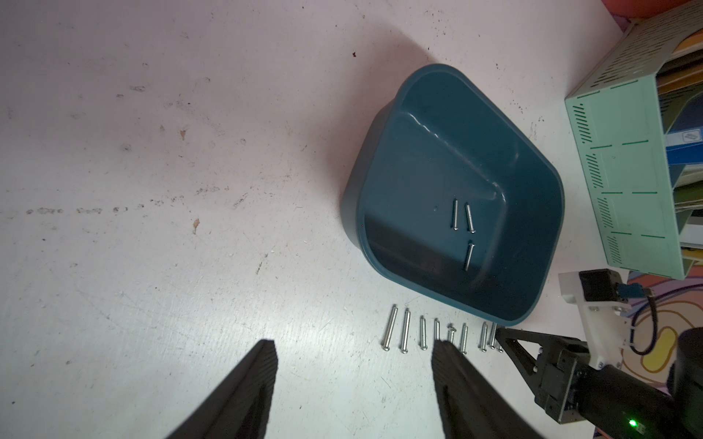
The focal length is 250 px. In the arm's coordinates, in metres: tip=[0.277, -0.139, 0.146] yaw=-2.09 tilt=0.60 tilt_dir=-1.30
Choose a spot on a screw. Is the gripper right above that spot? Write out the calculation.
Screw: at (394, 310)
Where the gripper would land: (285, 269)
Error right in the image ~ 0.114 m
Error up in the image ~ -0.055 m
Image right, in the arm's axes = (cos(yaw), sin(yaw)) = (cos(-2.09), sin(-2.09)) = (-0.496, -0.868)
Image up, in the arm's axes = (-sin(yaw), cos(yaw)) = (0.868, -0.496)
Move = error right * image right + error up * image up = 0.114 * (-0.496, -0.868) + (-0.055) * (0.868, -0.496) = (-0.104, -0.072) m
Goal = tip + move = (0.277, -0.139) + (-0.104, -0.072) = (0.173, -0.211) m
Length of the move = sqrt((-0.104)**2 + (-0.072)**2) = 0.126 m
Lined up (within 0.02 m)? 0.126 >= 0.02, so no
